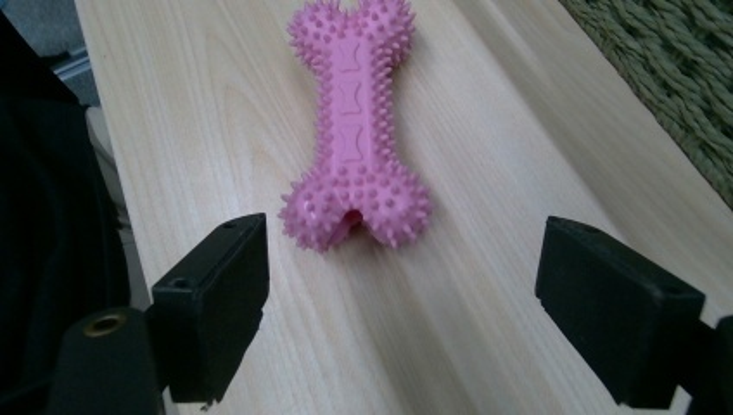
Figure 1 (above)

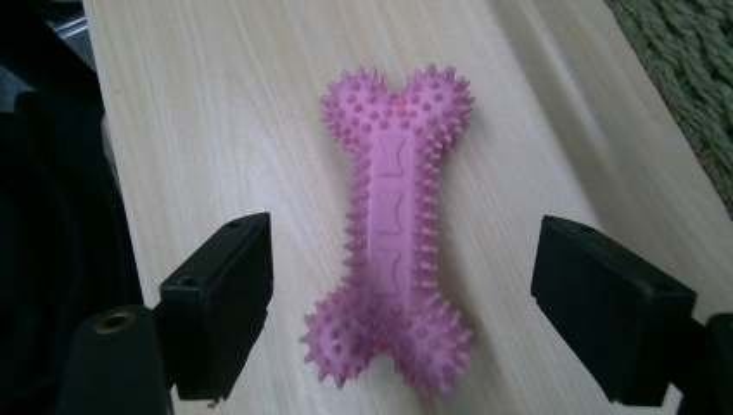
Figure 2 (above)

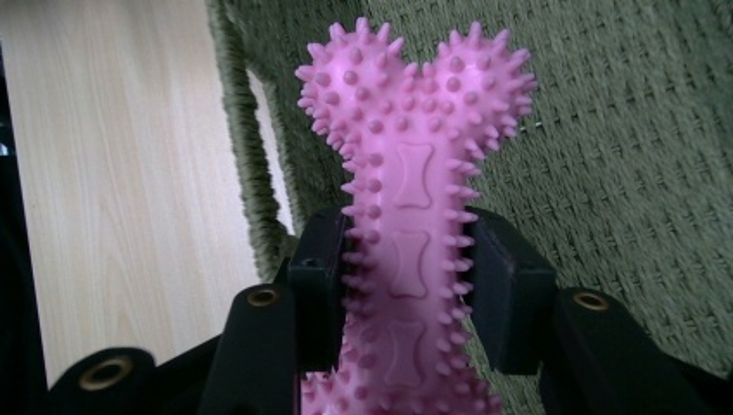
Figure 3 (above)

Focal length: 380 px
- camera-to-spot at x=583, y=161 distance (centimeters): 22
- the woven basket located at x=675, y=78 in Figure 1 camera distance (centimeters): 15
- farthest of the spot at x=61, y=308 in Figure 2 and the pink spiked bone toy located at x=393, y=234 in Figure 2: spot at x=61, y=308 in Figure 2
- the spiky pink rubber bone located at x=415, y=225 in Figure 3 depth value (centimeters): 8
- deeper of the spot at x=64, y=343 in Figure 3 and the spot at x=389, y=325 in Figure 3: spot at x=64, y=343 in Figure 3
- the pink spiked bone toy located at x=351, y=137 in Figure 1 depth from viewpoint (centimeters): 15
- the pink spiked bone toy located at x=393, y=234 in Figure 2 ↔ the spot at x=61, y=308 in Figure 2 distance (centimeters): 22
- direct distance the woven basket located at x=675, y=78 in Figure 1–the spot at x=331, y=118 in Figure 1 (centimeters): 14
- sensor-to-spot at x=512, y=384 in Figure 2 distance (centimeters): 14
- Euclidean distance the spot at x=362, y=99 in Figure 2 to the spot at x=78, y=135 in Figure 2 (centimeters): 26
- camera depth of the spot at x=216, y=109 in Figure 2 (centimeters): 18
